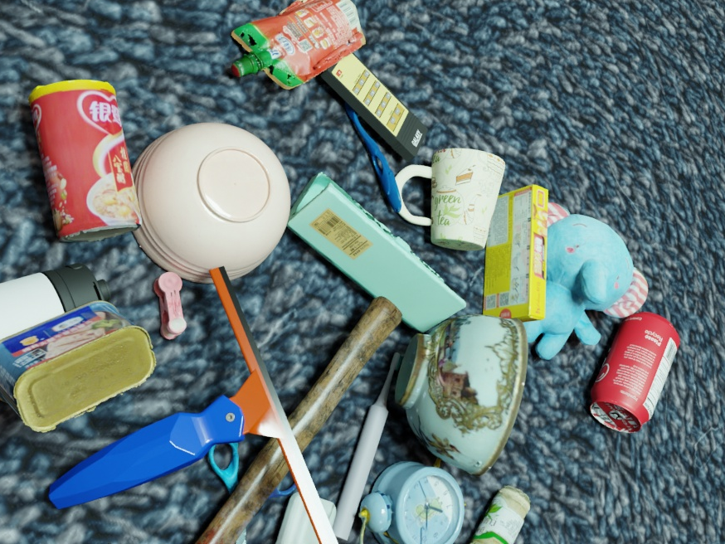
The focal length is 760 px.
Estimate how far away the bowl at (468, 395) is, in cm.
74.4
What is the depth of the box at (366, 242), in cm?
75.3
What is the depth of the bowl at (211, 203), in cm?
67.6
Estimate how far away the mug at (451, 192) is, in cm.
83.3
